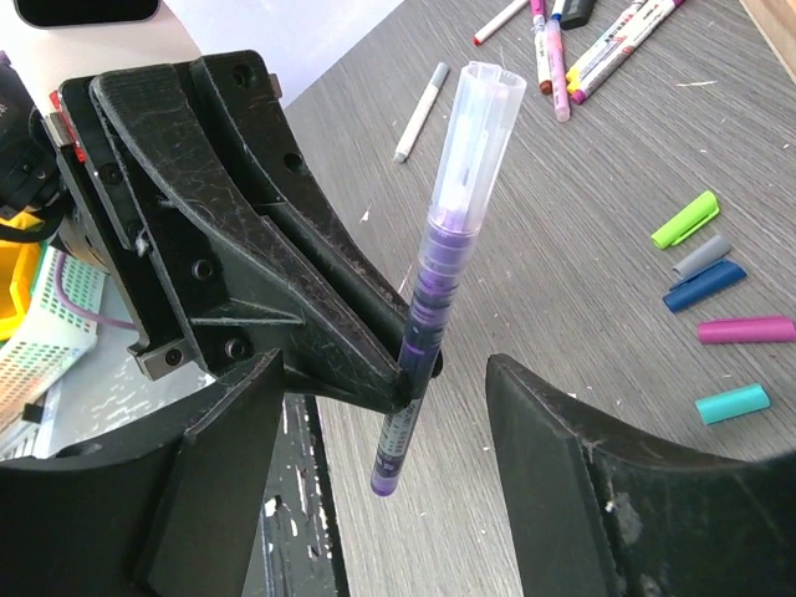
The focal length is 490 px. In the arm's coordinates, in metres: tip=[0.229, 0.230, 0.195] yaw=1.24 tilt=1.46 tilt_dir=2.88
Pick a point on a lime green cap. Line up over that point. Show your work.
Lime green cap: pixel (703, 208)
Going straight down, the gripper lands at: (384, 362)
Offset right in the picture ≈ 0.118 m
Offset up in the picture ≈ 0.140 m
Picture right, in the arm's axes = (cos(yaw), sin(yaw)) = (cos(1.24), sin(1.24)) = (0.325, 0.946)
Picture up, in the arm's axes = (-sin(yaw), cos(yaw)) = (-0.946, 0.325)
Move = offset right × picture right + offset up × picture up = 0.118 × (0.325, 0.946) + 0.140 × (-0.946, 0.325) = (-0.094, 0.157) m
Target = tip + move = (0.229, 0.230) + (-0.094, 0.157) = (0.135, 0.387) m
Distance to move = √((-0.094)² + 0.157²) = 0.183 m
Lined up before moving (within 0.02 m)? 0.183 ≥ 0.02, so no
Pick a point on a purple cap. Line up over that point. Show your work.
Purple cap: pixel (769, 328)
Going straight down, the gripper lands at: (384, 362)
Offset right in the picture ≈ 0.122 m
Offset up in the picture ≈ 0.057 m
Picture right, in the arm's axes = (cos(yaw), sin(yaw)) = (cos(1.24), sin(1.24)) = (0.325, 0.946)
Picture up, in the arm's axes = (-sin(yaw), cos(yaw)) = (-0.946, 0.325)
Move = offset right × picture right + offset up × picture up = 0.122 × (0.325, 0.946) + 0.057 × (-0.946, 0.325) = (-0.014, 0.134) m
Target = tip + move = (0.229, 0.230) + (-0.014, 0.134) = (0.215, 0.364) m
Distance to move = √((-0.014)² + 0.134²) = 0.135 m
Lined up before moving (within 0.02 m)? 0.135 ≥ 0.02, so no
